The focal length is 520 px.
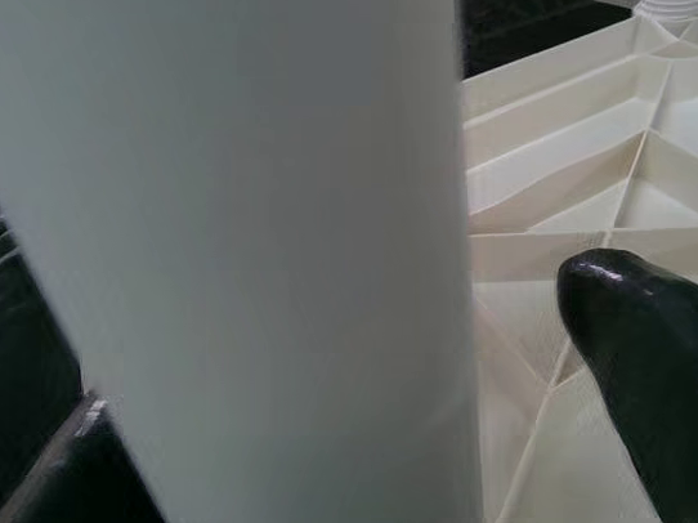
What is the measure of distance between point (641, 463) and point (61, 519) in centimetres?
7.3

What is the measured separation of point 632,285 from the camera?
7.6cm

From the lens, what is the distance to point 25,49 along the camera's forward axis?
57 mm

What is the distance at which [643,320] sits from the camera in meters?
0.071

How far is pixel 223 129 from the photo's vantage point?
0.155 feet

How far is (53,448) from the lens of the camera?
0.222 feet

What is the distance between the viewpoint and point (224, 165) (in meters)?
0.048

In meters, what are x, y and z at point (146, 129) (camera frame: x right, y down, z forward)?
(-0.019, -0.012, 0.049)

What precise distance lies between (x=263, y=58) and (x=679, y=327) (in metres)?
0.060

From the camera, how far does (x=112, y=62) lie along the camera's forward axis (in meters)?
0.051

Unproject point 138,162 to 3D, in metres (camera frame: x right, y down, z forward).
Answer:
(-0.020, -0.010, 0.051)

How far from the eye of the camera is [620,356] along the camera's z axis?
7.5 cm

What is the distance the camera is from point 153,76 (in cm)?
4.9

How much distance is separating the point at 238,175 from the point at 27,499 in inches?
1.83

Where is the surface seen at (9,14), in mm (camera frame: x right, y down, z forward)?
(-34, -25, 53)

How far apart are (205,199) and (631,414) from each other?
63mm
